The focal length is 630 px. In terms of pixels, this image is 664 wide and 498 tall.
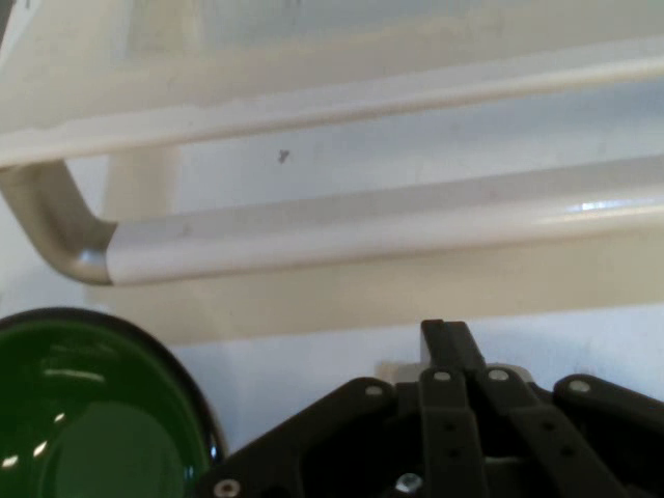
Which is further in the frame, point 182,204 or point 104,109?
point 182,204

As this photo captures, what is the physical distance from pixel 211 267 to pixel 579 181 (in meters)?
0.110

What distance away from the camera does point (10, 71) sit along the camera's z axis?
20.0 centimetres

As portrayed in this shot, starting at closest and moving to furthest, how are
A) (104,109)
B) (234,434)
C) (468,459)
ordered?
(468,459), (104,109), (234,434)

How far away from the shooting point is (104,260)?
7.84 inches

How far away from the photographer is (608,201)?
170 mm

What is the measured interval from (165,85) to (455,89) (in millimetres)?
78

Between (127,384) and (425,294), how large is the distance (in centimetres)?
14.7

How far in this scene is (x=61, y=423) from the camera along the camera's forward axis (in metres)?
0.308

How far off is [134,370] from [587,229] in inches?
7.95

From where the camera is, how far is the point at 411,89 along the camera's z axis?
0.144 meters

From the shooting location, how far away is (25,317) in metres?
0.273

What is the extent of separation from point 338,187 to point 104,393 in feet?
0.502

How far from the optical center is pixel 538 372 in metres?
0.282

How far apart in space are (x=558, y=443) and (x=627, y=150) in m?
0.231

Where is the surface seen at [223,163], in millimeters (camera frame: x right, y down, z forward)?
(-58, -45, 335)

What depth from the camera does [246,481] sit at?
0.338 ft

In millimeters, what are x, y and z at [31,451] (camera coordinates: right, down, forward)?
(-145, 98, 306)

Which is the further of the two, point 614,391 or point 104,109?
point 104,109

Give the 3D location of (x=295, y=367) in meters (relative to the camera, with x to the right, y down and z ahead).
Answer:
(-0.018, 0.058, 0.302)

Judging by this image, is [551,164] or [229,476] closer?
[229,476]

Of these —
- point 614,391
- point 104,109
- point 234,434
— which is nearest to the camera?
point 614,391

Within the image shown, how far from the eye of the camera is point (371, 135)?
1.061 feet
